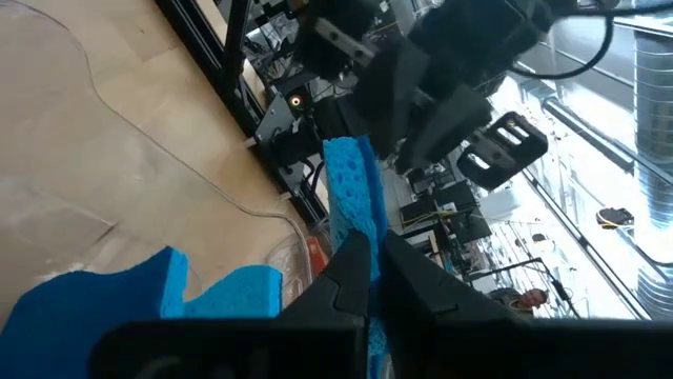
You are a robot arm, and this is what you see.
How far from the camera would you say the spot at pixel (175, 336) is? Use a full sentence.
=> The camera is separated from the spot at pixel (175, 336) by 0.03 meters.
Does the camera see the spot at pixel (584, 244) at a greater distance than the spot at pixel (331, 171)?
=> yep
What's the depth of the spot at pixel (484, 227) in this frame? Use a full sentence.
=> From the viewpoint of this photo, the spot at pixel (484, 227) is 3.86 meters away.
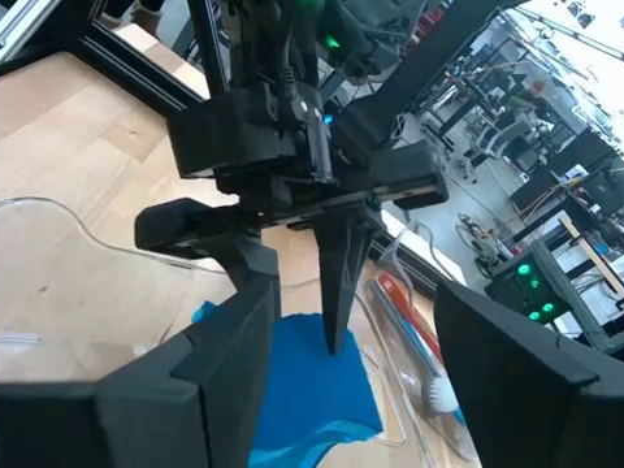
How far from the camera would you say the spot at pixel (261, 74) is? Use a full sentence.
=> The camera is separated from the spot at pixel (261, 74) by 0.19 meters.
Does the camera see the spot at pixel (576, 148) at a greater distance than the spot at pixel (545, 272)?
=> yep
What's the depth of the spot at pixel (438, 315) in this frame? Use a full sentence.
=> From the viewpoint of this photo, the spot at pixel (438, 315) is 0.10 meters away.
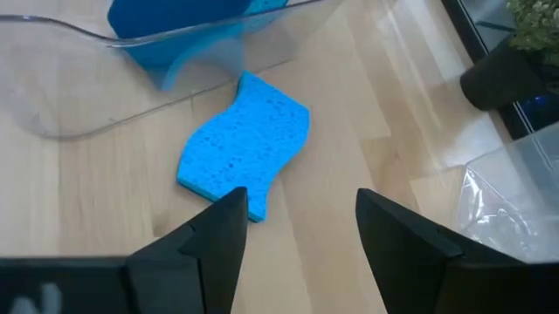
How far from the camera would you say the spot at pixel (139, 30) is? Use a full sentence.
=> The camera is separated from the spot at pixel (139, 30) by 0.19 meters.
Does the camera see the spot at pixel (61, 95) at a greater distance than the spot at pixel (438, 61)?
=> nope
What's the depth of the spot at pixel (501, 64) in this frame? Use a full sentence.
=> From the viewpoint of this photo, the spot at pixel (501, 64) is 0.33 meters away.
